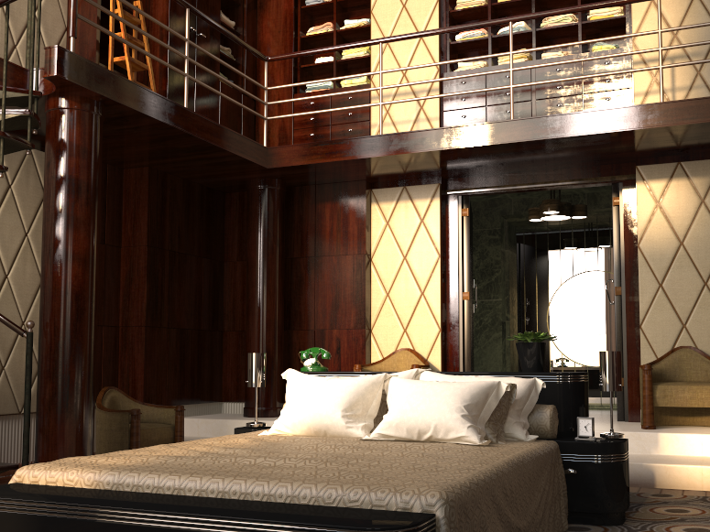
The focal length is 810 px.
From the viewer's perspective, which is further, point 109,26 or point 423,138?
point 109,26

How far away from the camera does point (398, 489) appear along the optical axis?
2101mm

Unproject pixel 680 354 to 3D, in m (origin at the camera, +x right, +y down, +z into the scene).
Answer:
(2.24, 0.61, 5.52)

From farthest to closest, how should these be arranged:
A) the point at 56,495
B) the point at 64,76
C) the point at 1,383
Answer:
the point at 1,383 → the point at 64,76 → the point at 56,495

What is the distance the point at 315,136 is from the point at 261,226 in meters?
1.03

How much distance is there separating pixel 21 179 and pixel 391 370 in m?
2.98

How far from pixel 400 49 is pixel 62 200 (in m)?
3.30

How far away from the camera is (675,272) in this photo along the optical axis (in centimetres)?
571

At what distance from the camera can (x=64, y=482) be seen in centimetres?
250

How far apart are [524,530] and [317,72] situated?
18.0ft

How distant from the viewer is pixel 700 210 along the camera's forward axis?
18.7 feet

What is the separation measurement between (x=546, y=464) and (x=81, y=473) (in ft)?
5.67

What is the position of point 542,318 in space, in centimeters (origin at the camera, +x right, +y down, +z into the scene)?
(185, 52, 796)

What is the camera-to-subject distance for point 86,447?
4.50 meters

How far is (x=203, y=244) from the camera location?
6877 mm

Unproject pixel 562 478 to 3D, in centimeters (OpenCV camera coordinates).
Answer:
(88, 91, 342)

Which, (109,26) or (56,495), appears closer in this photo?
(56,495)

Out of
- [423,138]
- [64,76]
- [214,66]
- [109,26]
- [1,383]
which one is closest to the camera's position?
[64,76]

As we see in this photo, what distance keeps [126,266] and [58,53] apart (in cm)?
221

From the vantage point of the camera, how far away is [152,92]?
199 inches

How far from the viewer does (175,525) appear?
6.69ft

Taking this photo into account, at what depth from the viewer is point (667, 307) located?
5710mm

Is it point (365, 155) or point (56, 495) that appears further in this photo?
point (365, 155)
